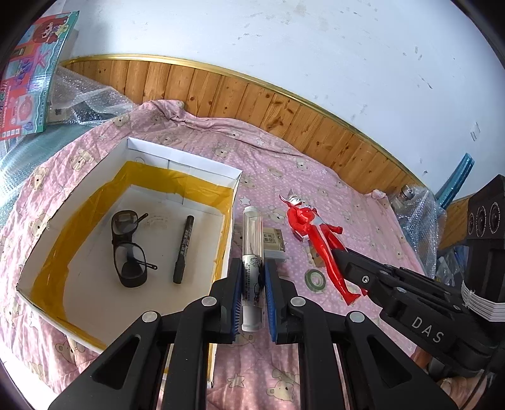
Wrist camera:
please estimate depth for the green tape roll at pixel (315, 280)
~375 mm
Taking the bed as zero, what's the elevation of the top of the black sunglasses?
~17 mm
